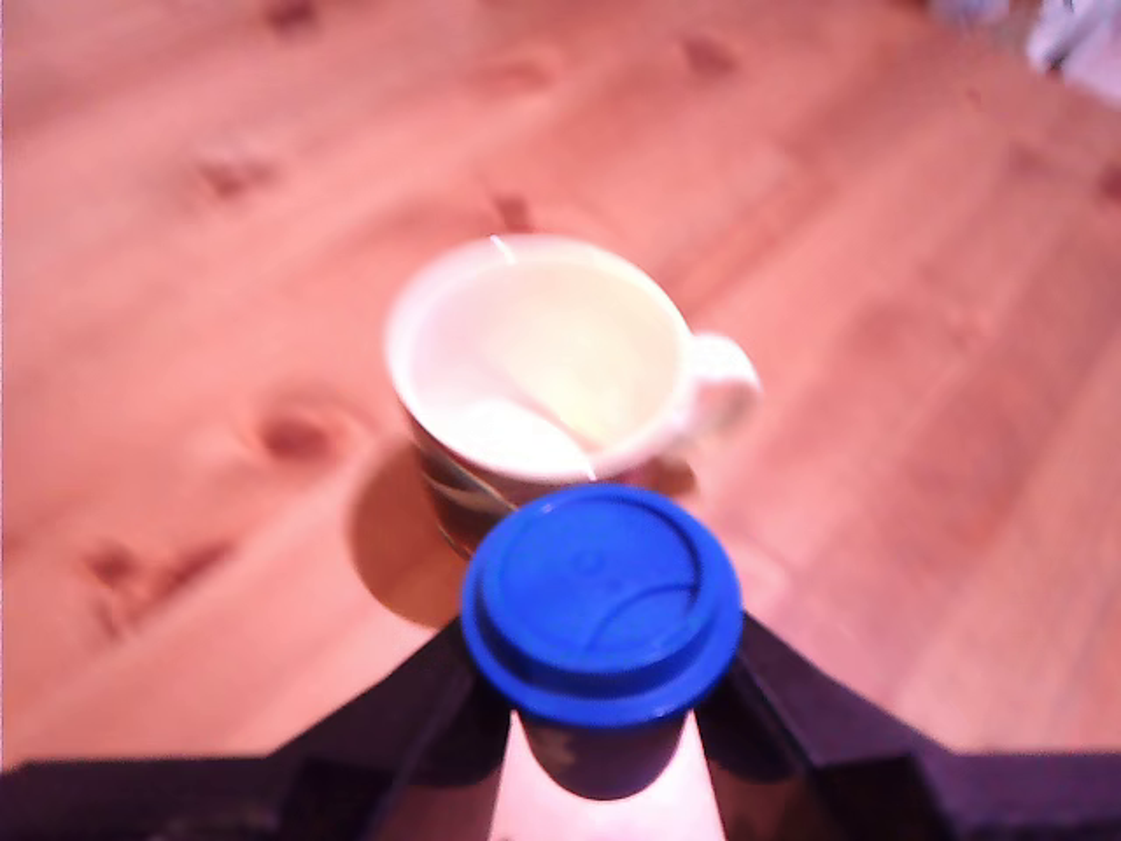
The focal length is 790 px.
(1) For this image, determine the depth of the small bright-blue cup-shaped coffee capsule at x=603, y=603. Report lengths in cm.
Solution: about 9.3 centimetres
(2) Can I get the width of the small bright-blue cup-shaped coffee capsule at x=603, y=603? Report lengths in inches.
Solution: about 1.3 inches
